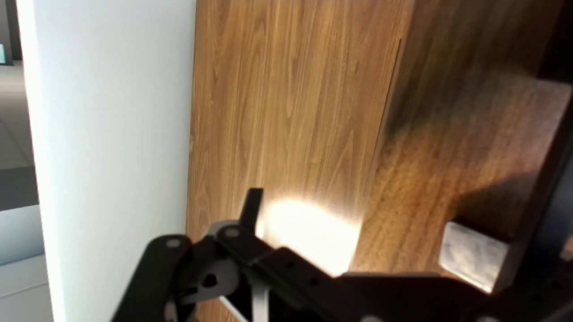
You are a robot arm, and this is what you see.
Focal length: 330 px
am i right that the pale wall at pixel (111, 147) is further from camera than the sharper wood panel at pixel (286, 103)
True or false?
True
